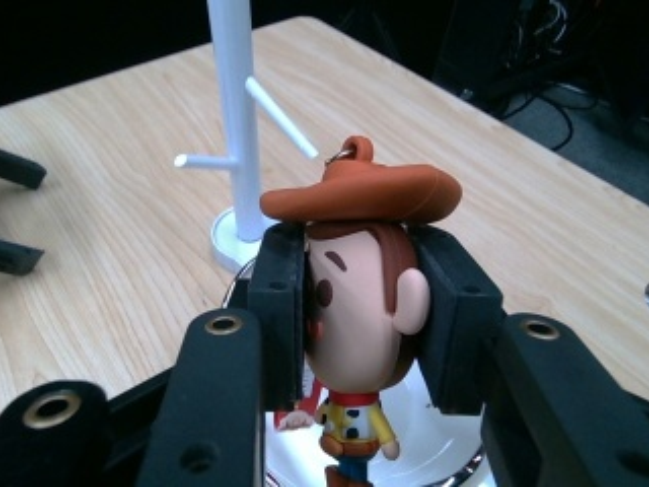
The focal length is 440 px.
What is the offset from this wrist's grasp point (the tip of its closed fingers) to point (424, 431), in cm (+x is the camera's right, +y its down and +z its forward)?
(4.4, 9.0, 11.4)

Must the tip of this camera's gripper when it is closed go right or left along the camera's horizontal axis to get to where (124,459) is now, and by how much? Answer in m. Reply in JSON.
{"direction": "left", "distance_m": 0.036}

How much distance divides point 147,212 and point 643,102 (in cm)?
140.4

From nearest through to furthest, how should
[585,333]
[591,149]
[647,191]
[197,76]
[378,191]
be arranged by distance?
[378,191] → [585,333] → [197,76] → [647,191] → [591,149]

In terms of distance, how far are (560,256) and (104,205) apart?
14.43 inches

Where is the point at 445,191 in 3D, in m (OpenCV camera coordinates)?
(0.024, -0.010, 0.088)

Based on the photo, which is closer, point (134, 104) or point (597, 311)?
point (597, 311)

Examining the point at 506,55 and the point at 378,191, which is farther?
the point at 506,55

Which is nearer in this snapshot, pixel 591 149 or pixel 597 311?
pixel 597 311

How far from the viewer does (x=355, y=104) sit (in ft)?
1.534

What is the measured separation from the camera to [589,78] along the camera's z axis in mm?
1655

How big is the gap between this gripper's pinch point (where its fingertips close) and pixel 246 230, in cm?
20.9

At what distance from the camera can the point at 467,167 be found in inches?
16.04

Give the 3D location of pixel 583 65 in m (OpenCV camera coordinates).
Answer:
(0.962, -0.661, 1.641)

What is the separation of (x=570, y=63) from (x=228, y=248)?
68.04 inches

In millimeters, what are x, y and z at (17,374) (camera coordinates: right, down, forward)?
(-187, 80, 264)

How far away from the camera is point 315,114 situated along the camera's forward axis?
454mm

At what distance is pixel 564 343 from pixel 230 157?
23.1 centimetres

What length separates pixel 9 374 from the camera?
0.264 metres

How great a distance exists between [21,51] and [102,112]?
1.245 feet

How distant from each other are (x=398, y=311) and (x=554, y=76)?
1853mm

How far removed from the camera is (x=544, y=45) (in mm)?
1522

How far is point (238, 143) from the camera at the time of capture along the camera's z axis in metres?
0.259

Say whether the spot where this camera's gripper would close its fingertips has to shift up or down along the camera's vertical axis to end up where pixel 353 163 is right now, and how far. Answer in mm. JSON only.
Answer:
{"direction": "up", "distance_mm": 24}

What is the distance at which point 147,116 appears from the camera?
0.443 meters

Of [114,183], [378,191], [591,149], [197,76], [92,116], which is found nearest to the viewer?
[378,191]

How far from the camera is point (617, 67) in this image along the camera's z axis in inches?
55.04
